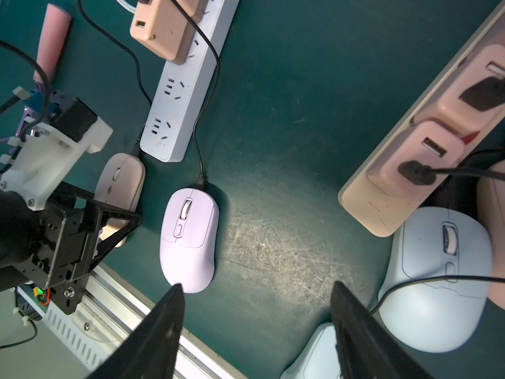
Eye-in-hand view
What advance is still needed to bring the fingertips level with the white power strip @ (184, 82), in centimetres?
17.8 cm.
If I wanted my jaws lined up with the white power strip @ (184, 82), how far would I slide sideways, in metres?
0.078 m to the left.
